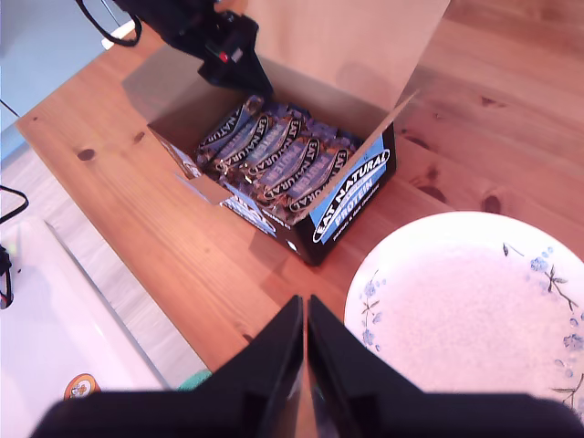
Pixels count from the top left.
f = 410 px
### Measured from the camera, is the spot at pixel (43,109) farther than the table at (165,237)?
Yes

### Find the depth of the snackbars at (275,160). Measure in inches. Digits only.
18.8

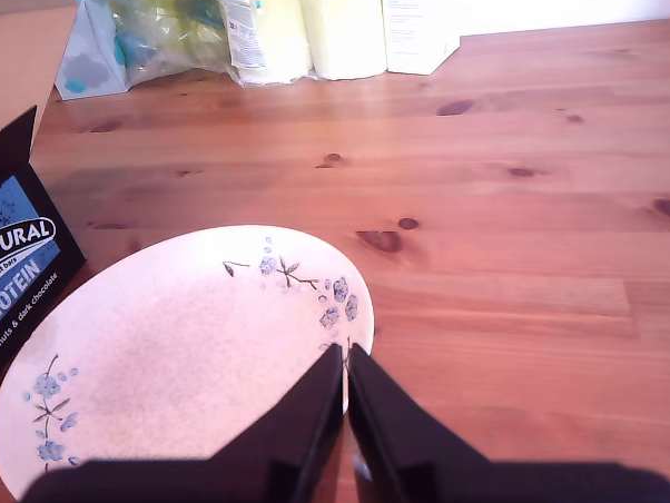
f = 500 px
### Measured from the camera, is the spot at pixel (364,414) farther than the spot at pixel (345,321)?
No

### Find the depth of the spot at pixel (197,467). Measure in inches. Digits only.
2.2

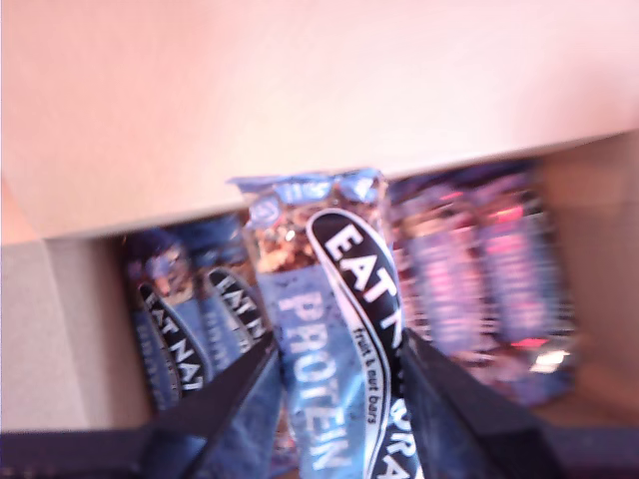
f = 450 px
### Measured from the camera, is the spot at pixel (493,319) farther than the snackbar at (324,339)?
Yes

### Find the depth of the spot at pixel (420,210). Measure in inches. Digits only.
11.0

